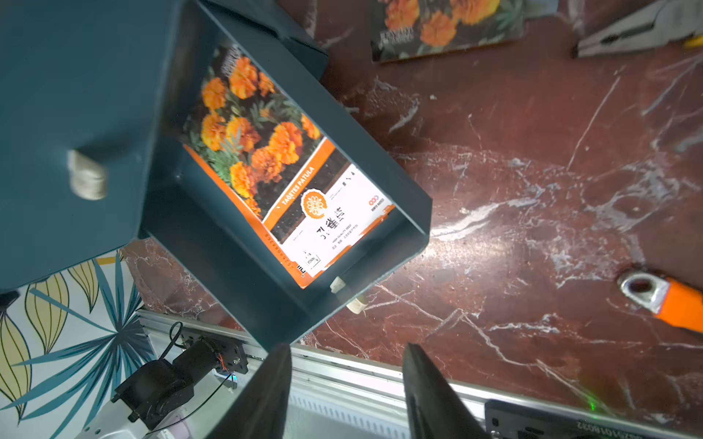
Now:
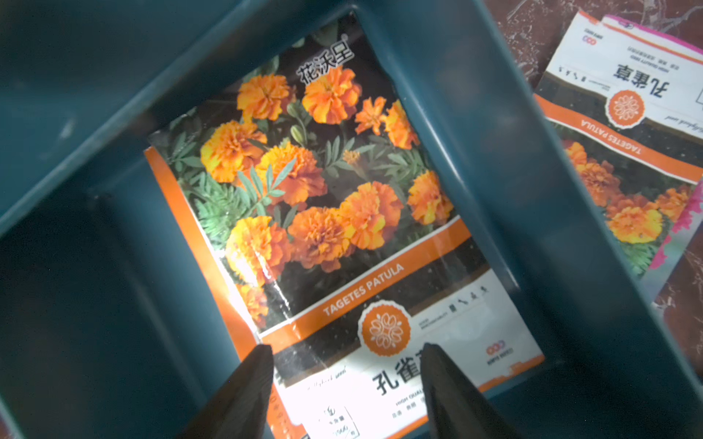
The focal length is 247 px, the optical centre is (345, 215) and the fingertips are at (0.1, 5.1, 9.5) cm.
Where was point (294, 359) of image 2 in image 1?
[279, 230]
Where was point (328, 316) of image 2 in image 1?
[286, 205]
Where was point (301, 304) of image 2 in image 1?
[271, 202]
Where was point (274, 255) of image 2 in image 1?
[250, 181]
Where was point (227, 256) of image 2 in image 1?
[234, 187]
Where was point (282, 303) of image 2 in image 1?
[263, 204]
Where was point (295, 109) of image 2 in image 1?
[229, 96]
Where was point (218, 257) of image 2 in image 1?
[231, 189]
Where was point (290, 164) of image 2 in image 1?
[239, 129]
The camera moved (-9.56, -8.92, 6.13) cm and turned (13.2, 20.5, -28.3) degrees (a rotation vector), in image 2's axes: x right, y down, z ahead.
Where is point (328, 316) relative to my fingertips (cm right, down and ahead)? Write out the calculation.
In image 1: (286, 205)
Lens distortion: small, but non-square pixels can throw off triangulation
Estimated depth ≈ 11.5 cm
Right of the camera ≈ -0.8 cm
Down from the camera ≈ 4.4 cm
Offset = (right, down, depth) - fingertips = (-0.8, 4.4, 11.5) - (0.1, 5.1, 9.5) = (-0.9, -0.7, 2.0) cm
If I closed now, would that point be between the fingertips? no
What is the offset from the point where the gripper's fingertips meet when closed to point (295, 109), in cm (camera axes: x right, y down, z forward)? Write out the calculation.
In image 1: (229, 96)
Lens distortion: small, but non-square pixels can throw off triangulation
Estimated depth ≈ 11.7 cm
Right of the camera ≈ -2.4 cm
Down from the camera ≈ -4.7 cm
Offset = (right, down, depth) - fingertips = (-2.4, -4.7, 11.7) - (0.1, 5.1, 9.5) = (-2.5, -9.8, 2.2) cm
If I closed now, would that point be between the fingertips? no
